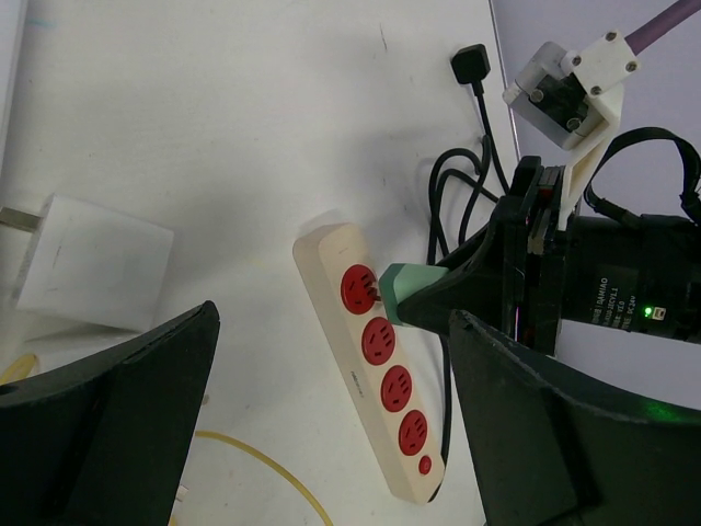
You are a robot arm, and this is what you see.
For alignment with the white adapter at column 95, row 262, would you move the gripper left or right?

left

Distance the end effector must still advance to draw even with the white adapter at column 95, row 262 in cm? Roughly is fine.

4

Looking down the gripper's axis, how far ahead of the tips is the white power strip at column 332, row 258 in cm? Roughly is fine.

11

